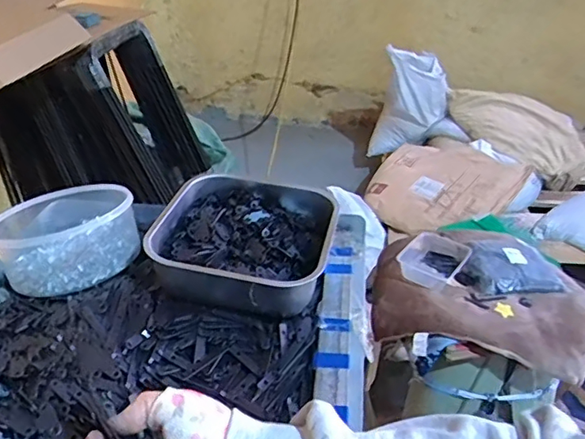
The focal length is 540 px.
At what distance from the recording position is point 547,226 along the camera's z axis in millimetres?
1874

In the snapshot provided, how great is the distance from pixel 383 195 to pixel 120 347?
1.616 metres

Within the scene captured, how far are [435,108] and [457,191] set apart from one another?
54.0cm

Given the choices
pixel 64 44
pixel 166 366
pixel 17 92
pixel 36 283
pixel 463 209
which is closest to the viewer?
pixel 166 366

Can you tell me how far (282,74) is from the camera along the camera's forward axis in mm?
2886

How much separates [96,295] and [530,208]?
1.919 meters

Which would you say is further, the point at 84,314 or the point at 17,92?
the point at 17,92

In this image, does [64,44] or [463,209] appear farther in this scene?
[463,209]

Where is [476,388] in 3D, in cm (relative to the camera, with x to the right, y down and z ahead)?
(33.3, 30.7, 98.0)

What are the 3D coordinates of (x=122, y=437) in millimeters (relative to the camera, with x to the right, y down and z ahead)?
(-108, 138, 344)

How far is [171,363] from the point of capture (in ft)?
1.572

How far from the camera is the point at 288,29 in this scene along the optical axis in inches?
109.99

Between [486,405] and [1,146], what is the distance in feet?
4.872

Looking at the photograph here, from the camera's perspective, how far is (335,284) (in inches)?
22.31

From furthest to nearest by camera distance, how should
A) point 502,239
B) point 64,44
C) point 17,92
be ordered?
point 17,92 > point 64,44 > point 502,239

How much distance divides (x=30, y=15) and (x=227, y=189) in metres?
1.366

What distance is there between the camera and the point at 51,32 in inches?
51.05

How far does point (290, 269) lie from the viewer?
1.840 ft

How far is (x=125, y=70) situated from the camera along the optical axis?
1.805 m

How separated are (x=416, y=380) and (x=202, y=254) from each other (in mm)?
646

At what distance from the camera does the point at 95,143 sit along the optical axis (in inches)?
63.42

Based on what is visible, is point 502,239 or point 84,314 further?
point 502,239

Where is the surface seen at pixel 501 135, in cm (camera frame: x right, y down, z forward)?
(84.3, -33.7, 218.2)
